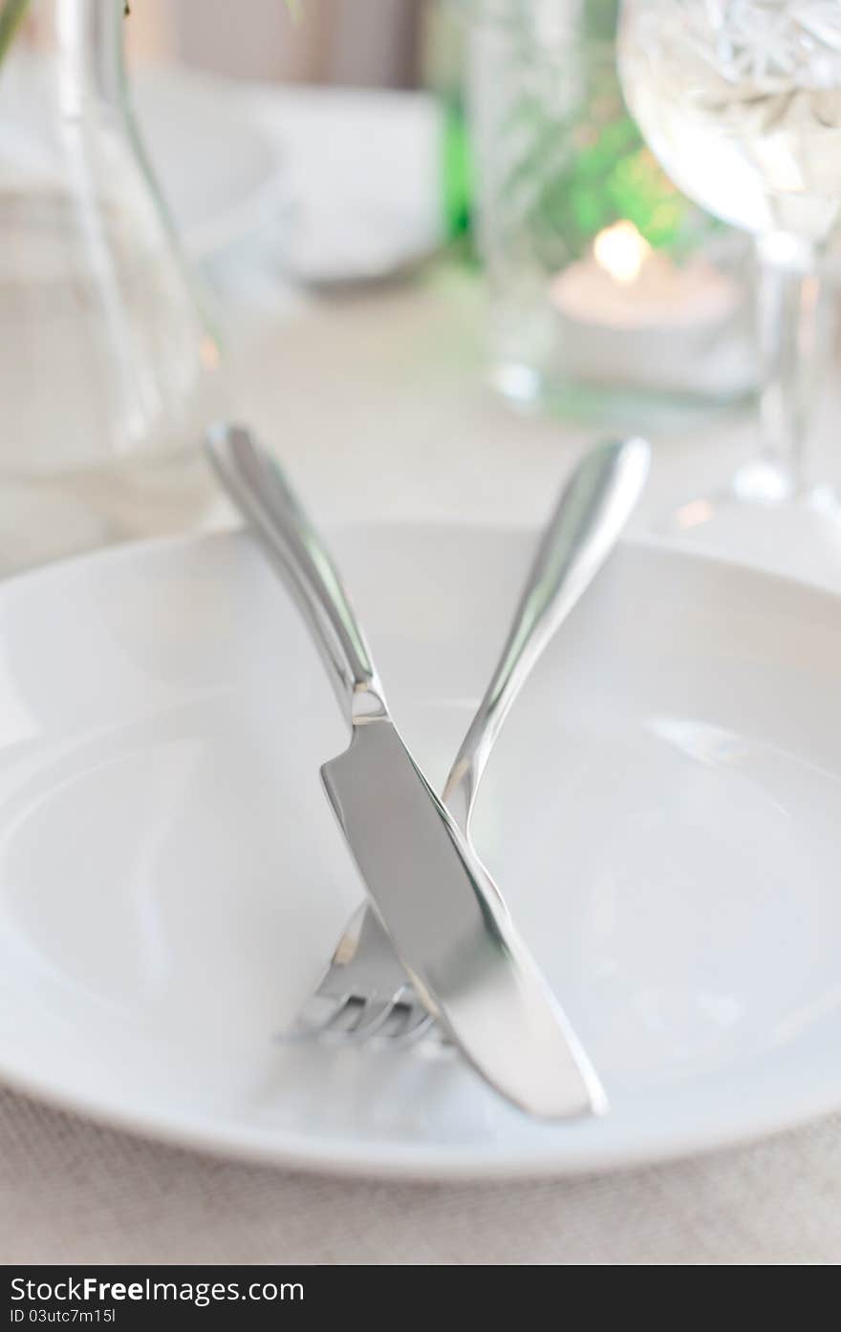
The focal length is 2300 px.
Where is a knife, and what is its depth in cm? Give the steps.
Pixel: (415, 830)
Edge pixels: (223, 425), (548, 1118)
Span in the image = √((548 - 223)² + (1118 - 425)²) = 765 px
Actual span ≈ 15.7 cm
Depth = focal length × actual span / span in the image = 2300 × 15.7 / 765 = 47.2 cm
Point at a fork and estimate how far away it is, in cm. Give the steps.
Pixel: (537, 620)
Edge pixels: (340, 1041), (634, 438)
Span in the image = √((634 - 340)² + (1041 - 438)²) = 671 px
Actual span ≈ 15.8 cm
Depth = focal length × actual span / span in the image = 2300 × 15.8 / 671 = 54.2 cm
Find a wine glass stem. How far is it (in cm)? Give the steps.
Pixel: (786, 364)
Edge pixels: (780, 497), (790, 236)
Span in the image = √((790 - 780)² + (497 - 236)²) = 261 px
Actual span ≈ 7.6 cm
Depth = focal length × actual span / span in the image = 2300 × 7.6 / 261 = 67.0 cm
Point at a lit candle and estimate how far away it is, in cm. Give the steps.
Pixel: (645, 314)
Edge pixels: (554, 277), (749, 368)
Span in the image = √((749 - 554)² + (368 - 277)²) = 215 px
Actual span ≈ 6.8 cm
Depth = focal length × actual span / span in the image = 2300 × 6.8 / 215 = 72.7 cm
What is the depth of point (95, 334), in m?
0.62
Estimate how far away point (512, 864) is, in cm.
49.9
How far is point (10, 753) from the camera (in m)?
0.52
